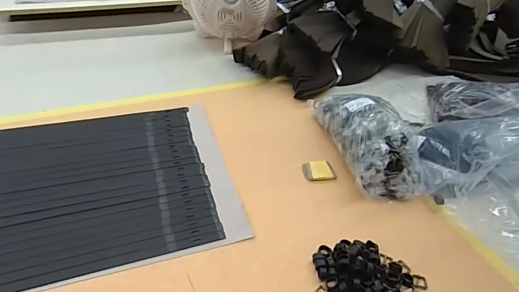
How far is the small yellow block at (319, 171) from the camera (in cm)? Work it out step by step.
Endpoints: (302, 172), (334, 170)
True size ≈ 5.8 cm
Size in pixels = sqrt((334 - 302)^2 + (172 - 170)^2) = 32 px
Focal length ≈ 350 px
Depth = focal length * true size / size in pixels = 350 * 5.8 / 32 = 63.4 cm
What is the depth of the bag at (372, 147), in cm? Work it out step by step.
Endpoints: (319, 124), (421, 124)
True size ≈ 19.8 cm
Size in pixels = 421 - 319 = 102 px
Depth = focal length * true size / size in pixels = 350 * 19.8 / 102 = 67.9 cm
